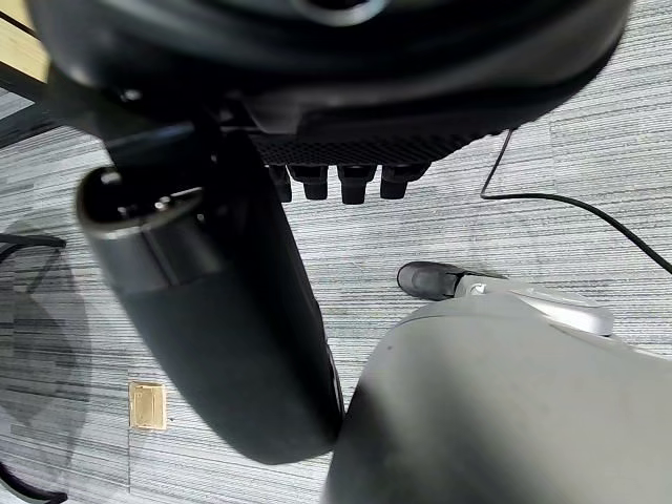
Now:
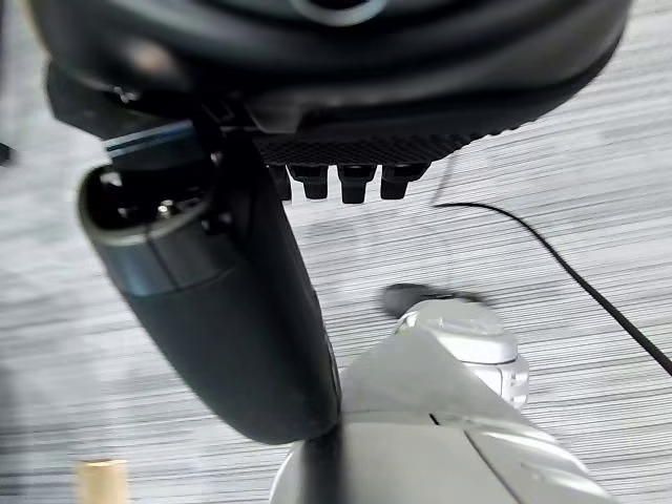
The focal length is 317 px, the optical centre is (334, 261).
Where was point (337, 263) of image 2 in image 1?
[365, 236]
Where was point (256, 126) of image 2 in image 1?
on the gripper
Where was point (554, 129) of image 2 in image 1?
[638, 104]
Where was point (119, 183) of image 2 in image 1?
on the gripper
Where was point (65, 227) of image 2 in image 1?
hidden
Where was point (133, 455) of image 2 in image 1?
hidden
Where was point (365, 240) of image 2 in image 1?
[397, 216]
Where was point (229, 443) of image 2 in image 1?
hidden
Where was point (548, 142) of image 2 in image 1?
[628, 119]
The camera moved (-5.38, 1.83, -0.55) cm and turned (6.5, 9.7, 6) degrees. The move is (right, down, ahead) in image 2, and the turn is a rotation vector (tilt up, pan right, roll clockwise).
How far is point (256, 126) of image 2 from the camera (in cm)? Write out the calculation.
Match in image 1: it moves with the camera, so can't triangulate
Estimated depth ≈ 6.1 cm
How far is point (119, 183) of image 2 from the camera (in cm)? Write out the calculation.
Match in image 1: it moves with the camera, so can't triangulate
Estimated depth ≈ 5.5 cm
